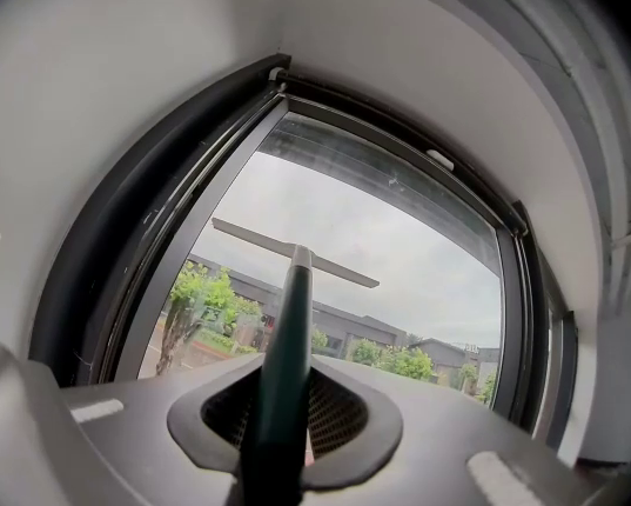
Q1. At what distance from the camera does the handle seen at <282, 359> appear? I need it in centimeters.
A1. 7.8 centimeters from the camera.

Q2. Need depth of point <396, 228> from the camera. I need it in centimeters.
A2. The depth is 37.1 centimeters.

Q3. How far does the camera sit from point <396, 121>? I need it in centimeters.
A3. It's about 32.1 centimeters away.

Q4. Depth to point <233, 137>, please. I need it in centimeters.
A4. Depth: 22.1 centimeters.

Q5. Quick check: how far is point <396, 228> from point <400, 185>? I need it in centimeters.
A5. Straight line: 12.9 centimeters.

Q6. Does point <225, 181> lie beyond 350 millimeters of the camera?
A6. nope

